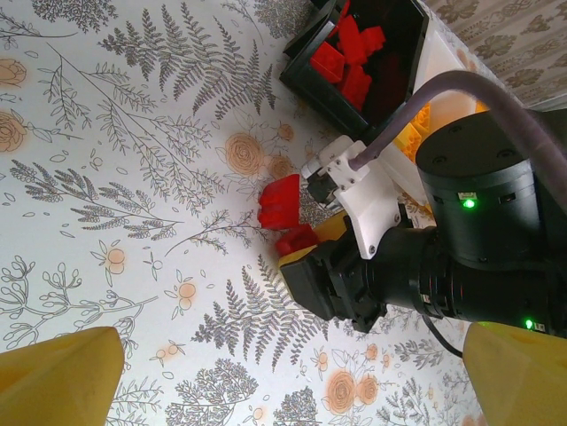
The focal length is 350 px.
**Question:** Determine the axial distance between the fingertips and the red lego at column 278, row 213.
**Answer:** roughly 194 millimetres

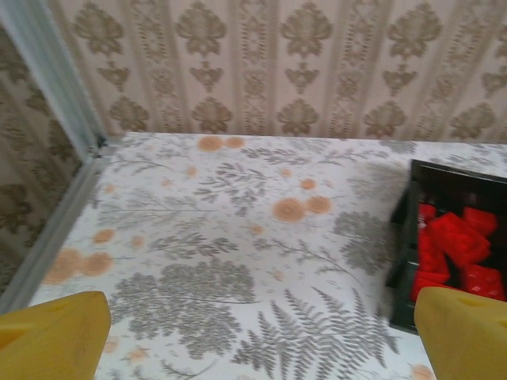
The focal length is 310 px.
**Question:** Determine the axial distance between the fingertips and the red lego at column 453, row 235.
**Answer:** roughly 208 millimetres

